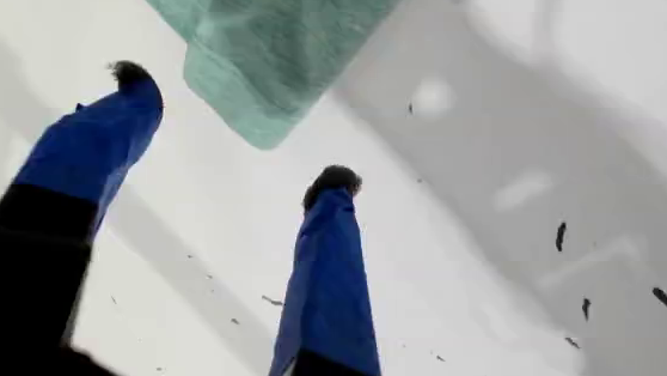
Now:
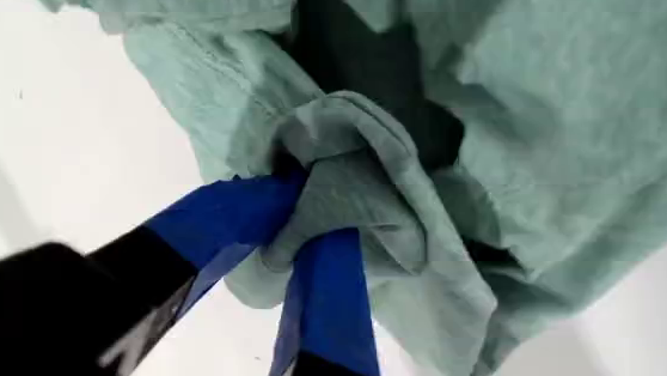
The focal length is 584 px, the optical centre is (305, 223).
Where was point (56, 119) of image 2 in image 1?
out of view
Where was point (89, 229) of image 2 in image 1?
out of view
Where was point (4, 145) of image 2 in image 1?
out of view
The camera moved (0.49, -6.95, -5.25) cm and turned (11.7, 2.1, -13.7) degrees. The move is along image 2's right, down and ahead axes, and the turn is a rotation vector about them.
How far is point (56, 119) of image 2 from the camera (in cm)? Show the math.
Match in image 1: out of view, so can't triangulate
Depth ≈ 27.0 cm
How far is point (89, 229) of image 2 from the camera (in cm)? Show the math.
Match in image 1: out of view, so can't triangulate
Depth ≈ 28.2 cm
